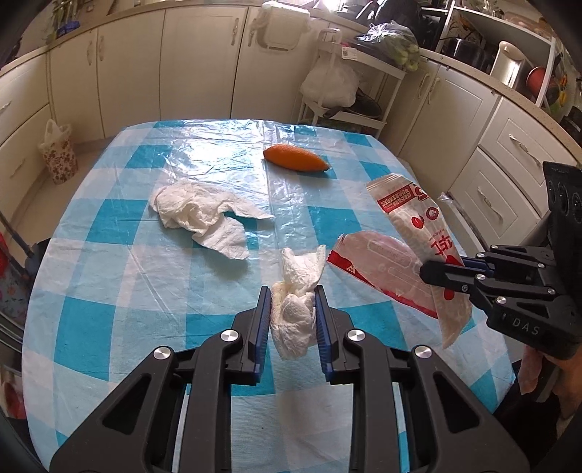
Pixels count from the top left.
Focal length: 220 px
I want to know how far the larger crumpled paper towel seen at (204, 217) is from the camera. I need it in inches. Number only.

7.2

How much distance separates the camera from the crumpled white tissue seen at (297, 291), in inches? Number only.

4.4

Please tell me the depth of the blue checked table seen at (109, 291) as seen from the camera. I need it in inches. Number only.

4.9

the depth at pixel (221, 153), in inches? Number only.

10.5

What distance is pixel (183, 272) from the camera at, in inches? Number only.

6.1

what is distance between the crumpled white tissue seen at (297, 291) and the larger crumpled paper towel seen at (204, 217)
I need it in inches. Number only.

4.5

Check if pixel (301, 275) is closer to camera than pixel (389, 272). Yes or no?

yes

